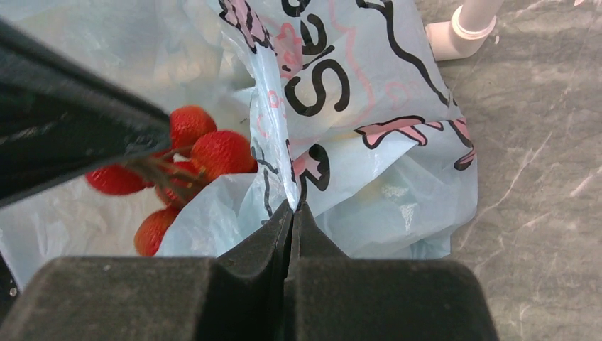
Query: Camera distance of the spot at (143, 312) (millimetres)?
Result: ~30 mm
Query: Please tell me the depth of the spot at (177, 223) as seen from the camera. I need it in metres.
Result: ~0.157 m
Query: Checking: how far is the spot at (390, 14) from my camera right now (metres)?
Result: ~0.180 m
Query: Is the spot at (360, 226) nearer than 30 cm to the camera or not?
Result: yes
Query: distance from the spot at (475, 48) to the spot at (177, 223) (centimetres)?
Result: ~27.9 cm
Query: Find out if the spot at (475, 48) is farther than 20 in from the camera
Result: no
